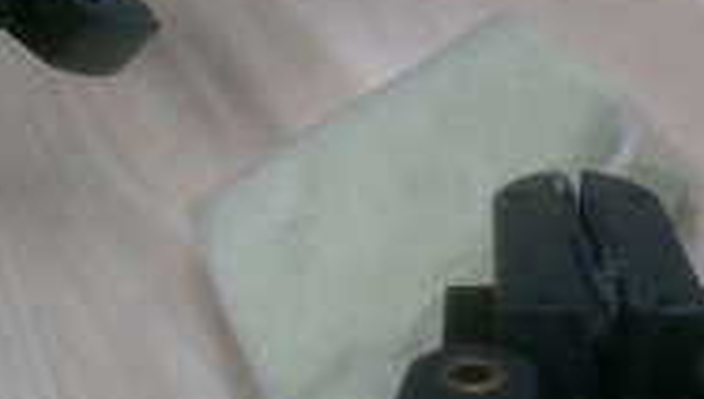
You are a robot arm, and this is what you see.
[request] Checking: how far is the spot at pixel (x=528, y=351) from my camera right now? Reply in plain English.
[reply] Maybe 6.9 centimeters.
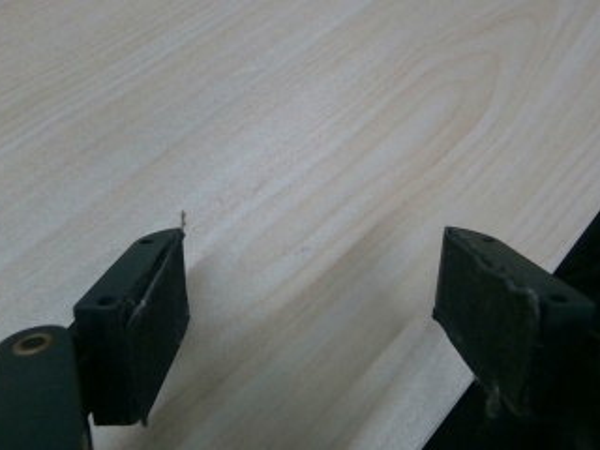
[request] Checking: how far is the spot at pixel (x=235, y=201) from my camera right now? Reply in plain English.
[reply] Maybe 12.1 centimeters.
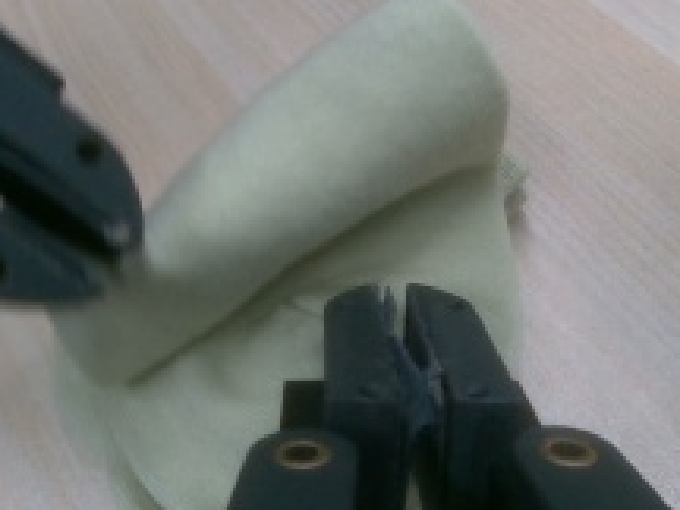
[request] Checking: how far is the spot at pixel (x=360, y=436) from my camera right now? Reply in plain English.
[reply] Maybe 6.5 centimeters.
